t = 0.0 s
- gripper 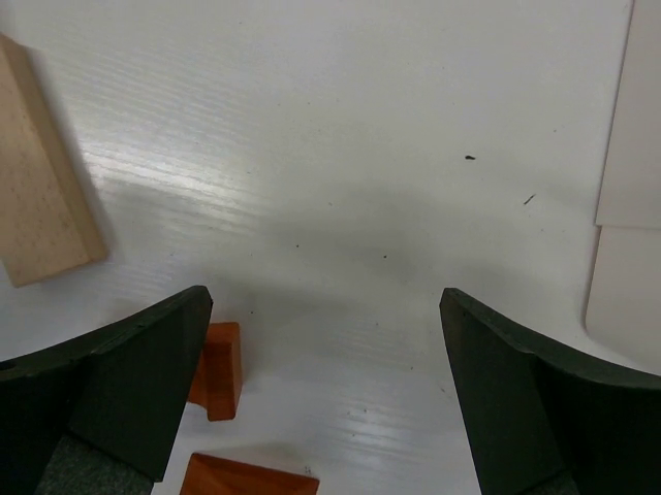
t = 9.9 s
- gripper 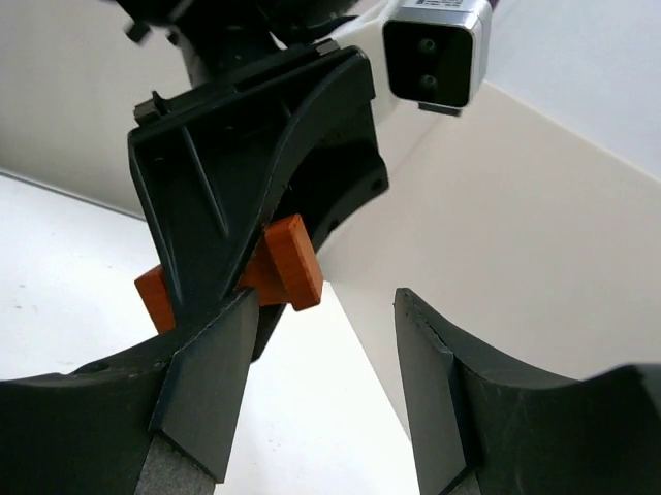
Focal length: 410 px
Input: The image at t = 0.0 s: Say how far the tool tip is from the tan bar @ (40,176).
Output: Around 4.4 inches.
